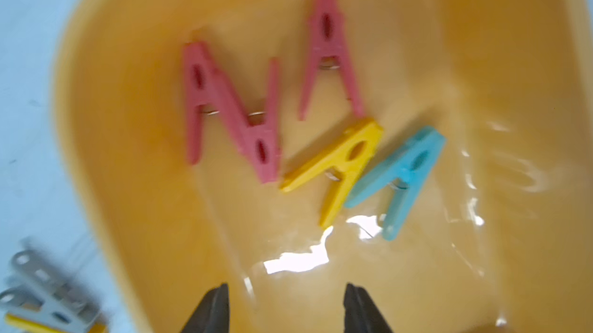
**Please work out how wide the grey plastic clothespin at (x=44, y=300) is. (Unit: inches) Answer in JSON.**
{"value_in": 1.2}

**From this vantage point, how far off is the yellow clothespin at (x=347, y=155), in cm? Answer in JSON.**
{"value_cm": 15.2}

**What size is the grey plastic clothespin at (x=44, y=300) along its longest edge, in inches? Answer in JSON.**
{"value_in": 1.8}

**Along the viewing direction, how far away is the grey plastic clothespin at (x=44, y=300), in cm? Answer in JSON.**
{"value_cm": 18.0}

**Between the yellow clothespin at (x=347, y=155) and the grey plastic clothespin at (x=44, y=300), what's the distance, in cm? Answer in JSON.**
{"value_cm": 18.7}

